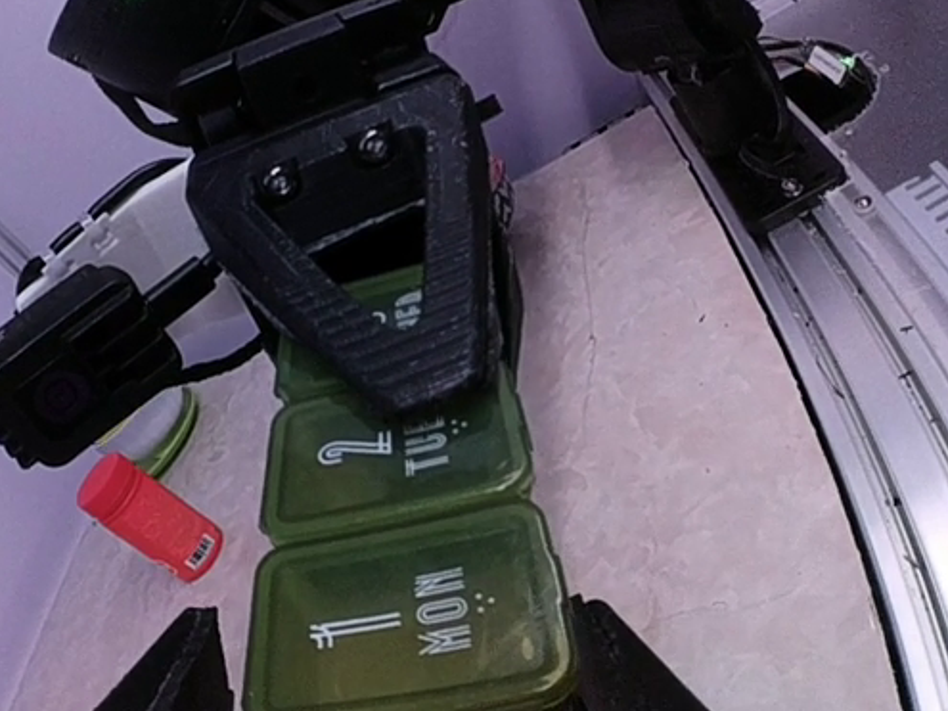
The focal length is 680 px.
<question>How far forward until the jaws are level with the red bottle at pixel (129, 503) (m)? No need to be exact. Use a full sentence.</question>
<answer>The approach-axis offset between the TCP and the red bottle at pixel (129, 503) is 0.27 m.</answer>
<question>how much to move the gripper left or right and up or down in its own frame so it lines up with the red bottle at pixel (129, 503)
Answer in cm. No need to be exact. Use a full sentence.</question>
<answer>To line the gripper up with the red bottle at pixel (129, 503) in its own frame, it should move 18 cm to the left and 23 cm down.</answer>
